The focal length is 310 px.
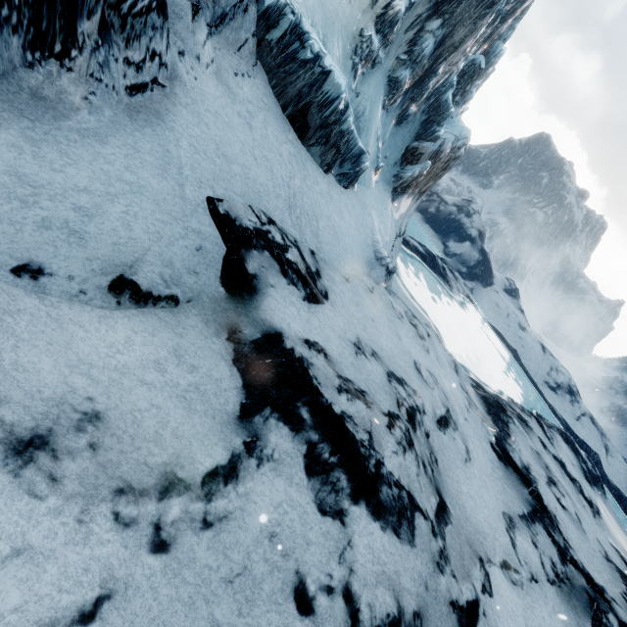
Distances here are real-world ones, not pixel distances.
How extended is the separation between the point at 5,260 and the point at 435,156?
1519 cm

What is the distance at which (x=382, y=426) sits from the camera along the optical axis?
4516mm

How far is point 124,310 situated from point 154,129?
2451 millimetres

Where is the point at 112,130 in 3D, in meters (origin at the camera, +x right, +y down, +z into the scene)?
(-2.31, -2.10, 3.60)

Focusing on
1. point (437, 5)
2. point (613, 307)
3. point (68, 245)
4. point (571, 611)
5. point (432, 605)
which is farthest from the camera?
point (613, 307)

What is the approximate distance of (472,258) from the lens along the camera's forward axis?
3775 cm

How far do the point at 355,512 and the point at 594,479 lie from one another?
24.0 metres

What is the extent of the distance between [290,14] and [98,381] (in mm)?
7353

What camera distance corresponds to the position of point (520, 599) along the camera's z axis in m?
5.31

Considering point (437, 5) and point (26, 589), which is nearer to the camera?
point (26, 589)

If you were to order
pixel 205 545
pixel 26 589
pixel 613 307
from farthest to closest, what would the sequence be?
pixel 613 307
pixel 205 545
pixel 26 589

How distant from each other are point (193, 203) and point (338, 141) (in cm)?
501

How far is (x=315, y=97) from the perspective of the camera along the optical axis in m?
6.84

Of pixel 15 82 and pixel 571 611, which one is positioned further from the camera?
pixel 571 611

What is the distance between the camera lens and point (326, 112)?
7039 millimetres

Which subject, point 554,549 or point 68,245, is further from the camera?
point 554,549

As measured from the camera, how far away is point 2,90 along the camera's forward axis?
2.94 m

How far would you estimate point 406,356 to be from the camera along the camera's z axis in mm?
7875

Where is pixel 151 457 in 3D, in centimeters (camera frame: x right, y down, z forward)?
(-129, 115, 250)

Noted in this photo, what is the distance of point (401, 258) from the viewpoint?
1861 cm

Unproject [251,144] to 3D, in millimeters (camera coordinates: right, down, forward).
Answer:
(-1165, -3165, 5871)

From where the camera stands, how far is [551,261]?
7700cm

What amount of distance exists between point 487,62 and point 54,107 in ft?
60.8
